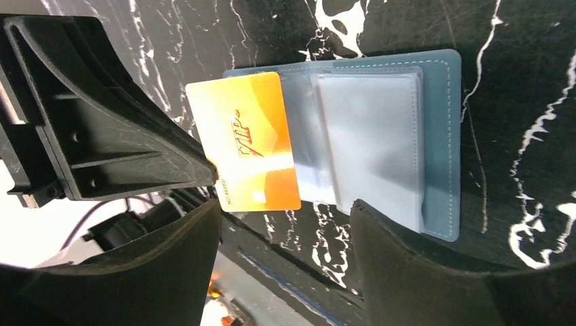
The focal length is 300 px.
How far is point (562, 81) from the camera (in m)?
0.099
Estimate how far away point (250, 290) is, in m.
0.537
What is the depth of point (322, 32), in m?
0.151
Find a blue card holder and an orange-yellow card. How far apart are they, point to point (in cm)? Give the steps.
Blue card holder: at (373, 106), depth ≈ 14.3 cm
Orange-yellow card: at (236, 103), depth ≈ 15.7 cm
Offset across the image ≈ 6.9 cm
Depth offset = 15.7 − 14.3 = 1.4 cm
Distance = √(offset across the image² + depth offset²) = √(6.9² + 1.4²) = 7.0 cm
